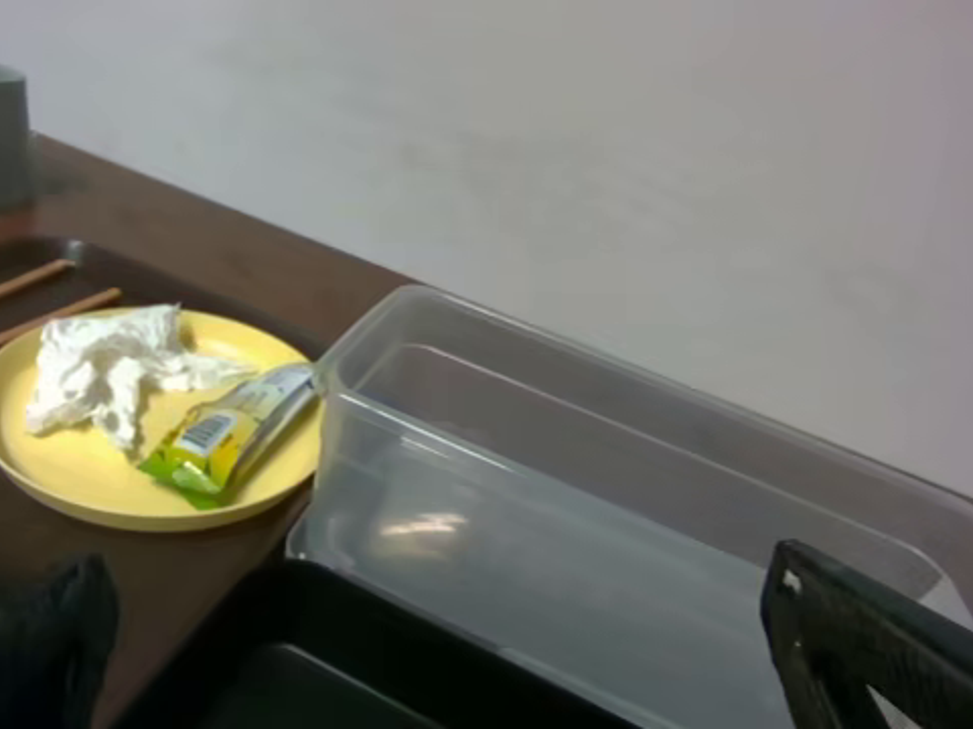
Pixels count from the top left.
**Suppose the image is cut in two down the middle and only the left piece is saved. Is the part of the round yellow plate at pixel (69, 468) in the saved piece?**
yes

**Which half of the photo would you search to find the white tissue, right or left?**
left

**To put the white tissue at the image centre by sliding the object itself, should it move right or left?**
right

